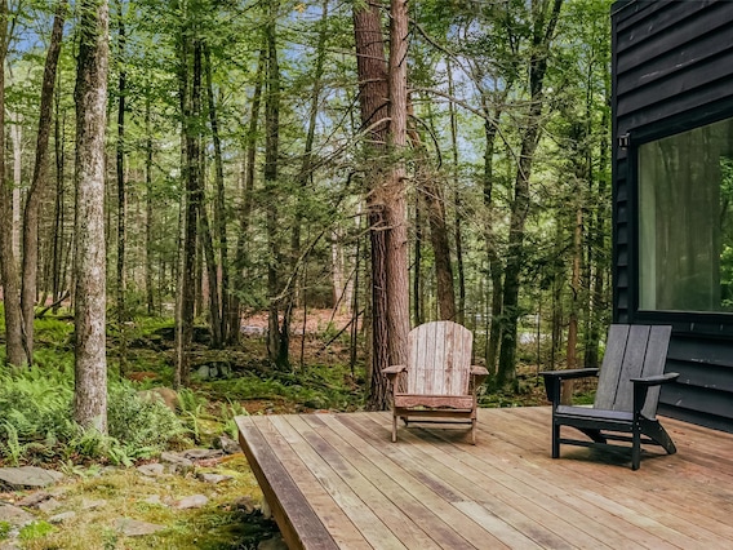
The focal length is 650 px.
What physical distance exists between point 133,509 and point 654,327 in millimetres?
3657

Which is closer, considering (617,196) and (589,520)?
(589,520)

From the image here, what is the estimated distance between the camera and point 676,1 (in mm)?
5004

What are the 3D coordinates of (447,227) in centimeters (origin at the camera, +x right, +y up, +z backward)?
(109, 64, -877)

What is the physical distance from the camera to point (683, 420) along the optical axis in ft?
16.0

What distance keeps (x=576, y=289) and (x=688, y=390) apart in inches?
172

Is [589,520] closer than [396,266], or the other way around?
[589,520]

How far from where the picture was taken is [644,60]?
5.38 meters

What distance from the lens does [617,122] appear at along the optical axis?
567 centimetres

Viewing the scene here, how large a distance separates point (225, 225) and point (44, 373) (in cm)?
370

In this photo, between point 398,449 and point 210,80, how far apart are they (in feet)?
27.2

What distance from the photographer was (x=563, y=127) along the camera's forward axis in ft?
33.8

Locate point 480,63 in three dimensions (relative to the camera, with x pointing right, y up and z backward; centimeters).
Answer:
(128, 237, -727)

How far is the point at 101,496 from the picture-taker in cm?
470

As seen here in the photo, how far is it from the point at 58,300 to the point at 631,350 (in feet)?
50.7

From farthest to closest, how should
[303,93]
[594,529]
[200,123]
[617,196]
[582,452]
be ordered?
[200,123]
[303,93]
[617,196]
[582,452]
[594,529]

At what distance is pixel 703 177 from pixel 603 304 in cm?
489

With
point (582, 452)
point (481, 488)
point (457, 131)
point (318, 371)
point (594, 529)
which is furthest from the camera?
point (457, 131)

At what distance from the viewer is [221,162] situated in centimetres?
1103

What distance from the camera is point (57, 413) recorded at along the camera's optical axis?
6.09 meters

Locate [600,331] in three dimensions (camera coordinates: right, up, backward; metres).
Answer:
(3.51, -0.84, -9.71)

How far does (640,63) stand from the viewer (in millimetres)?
5429

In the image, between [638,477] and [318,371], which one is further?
[318,371]
